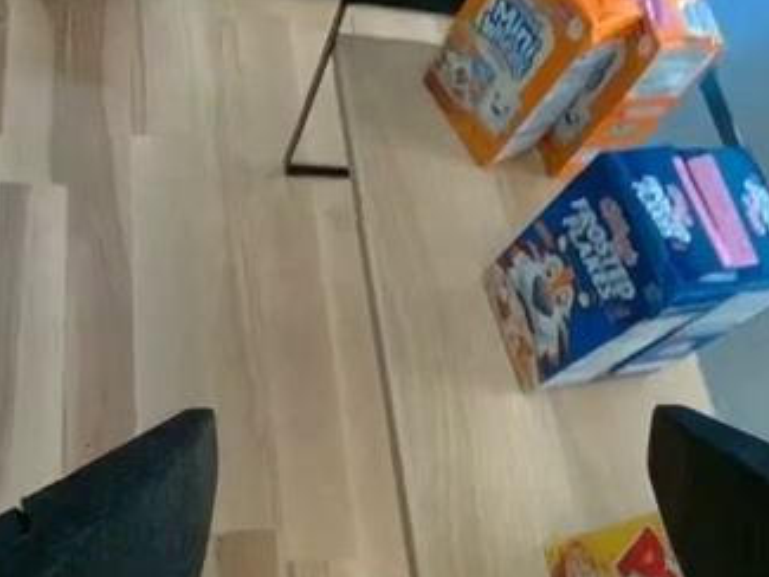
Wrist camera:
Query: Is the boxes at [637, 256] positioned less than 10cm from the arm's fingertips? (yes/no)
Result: no
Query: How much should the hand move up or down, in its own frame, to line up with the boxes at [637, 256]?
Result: down: 3.6cm
